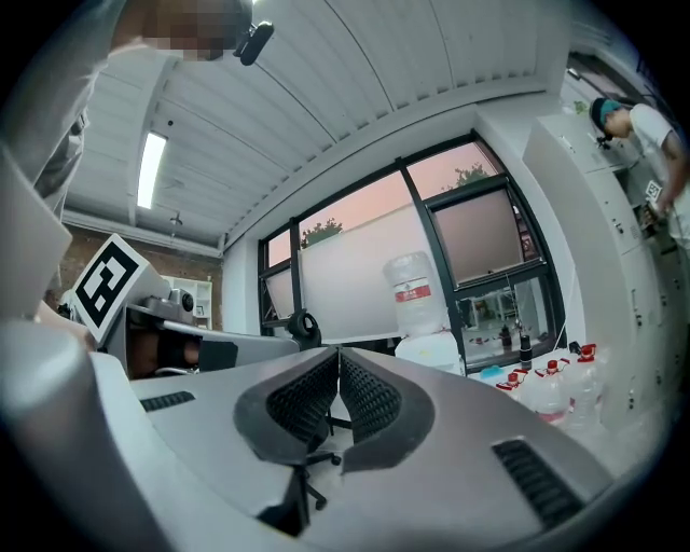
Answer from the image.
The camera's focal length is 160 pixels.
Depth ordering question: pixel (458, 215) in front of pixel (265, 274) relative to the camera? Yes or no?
Yes
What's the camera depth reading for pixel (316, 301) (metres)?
The depth at pixel (316, 301) is 2.00 m.
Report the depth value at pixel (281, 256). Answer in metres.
The z-distance from the camera to pixel (281, 256) is 2.56 m.
